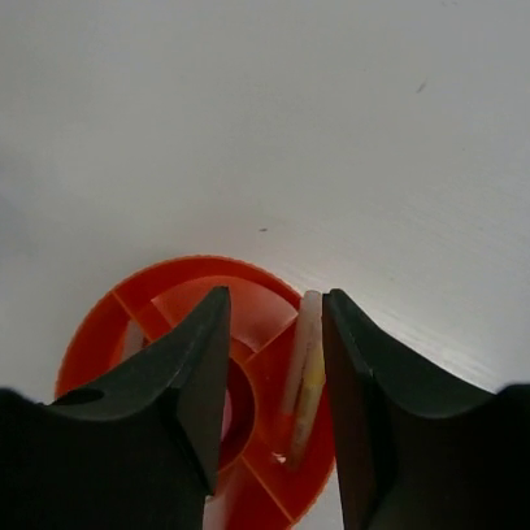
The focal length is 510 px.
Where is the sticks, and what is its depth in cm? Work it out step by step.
Pixel: (308, 374)
Edges: (289, 465), (321, 293)
Size in pixels = √((321 − 289)² + (465 − 293)²) = 175 px
True size ≈ 9.1 cm
Depth = focal length × true size / size in pixels = 510 × 9.1 / 175 = 26.5 cm
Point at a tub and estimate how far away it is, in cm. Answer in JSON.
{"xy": [172, 296], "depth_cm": 33.3}
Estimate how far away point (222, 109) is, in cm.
39.0
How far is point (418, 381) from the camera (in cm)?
8.0
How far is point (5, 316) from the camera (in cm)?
35.7
